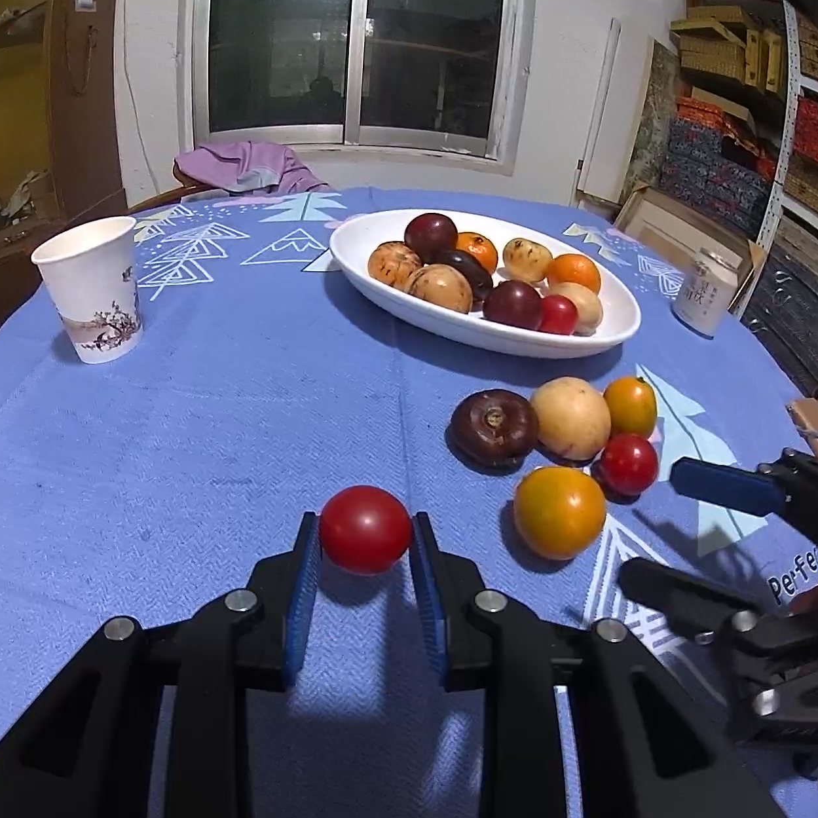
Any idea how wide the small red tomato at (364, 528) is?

2.6 centimetres.

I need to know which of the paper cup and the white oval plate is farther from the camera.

The white oval plate.

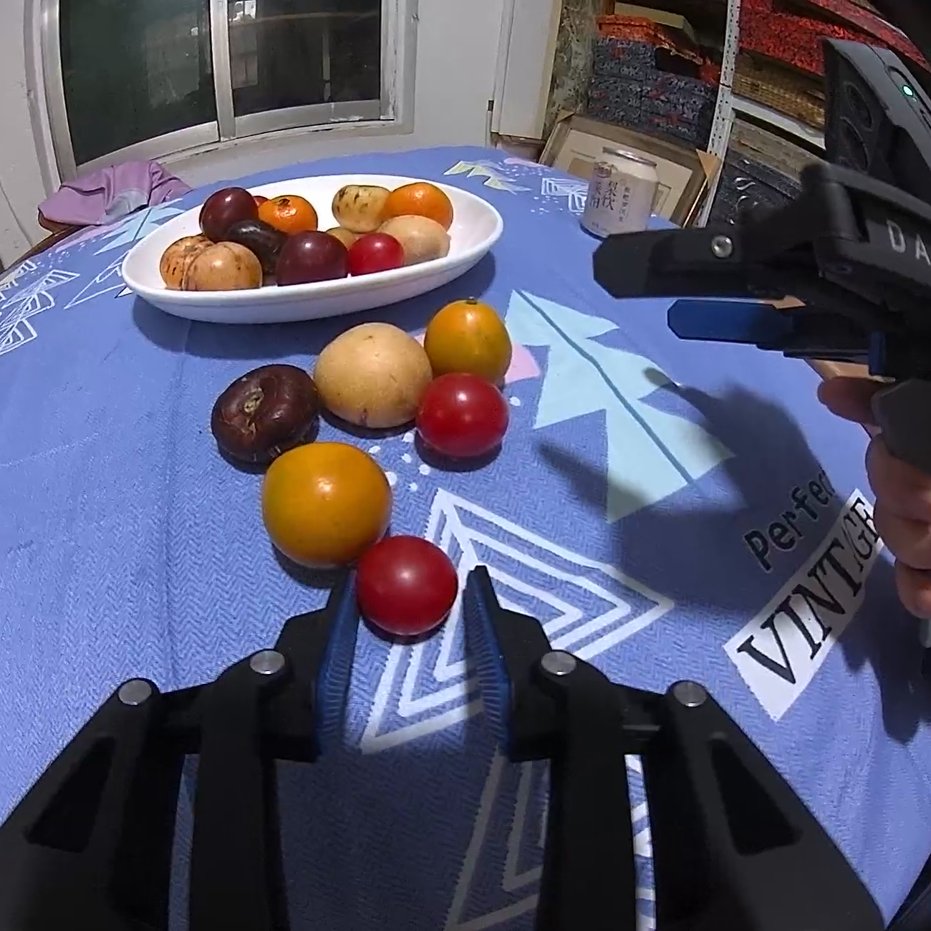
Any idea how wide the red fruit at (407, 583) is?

2.7 centimetres.

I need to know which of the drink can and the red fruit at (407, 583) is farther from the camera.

The drink can.

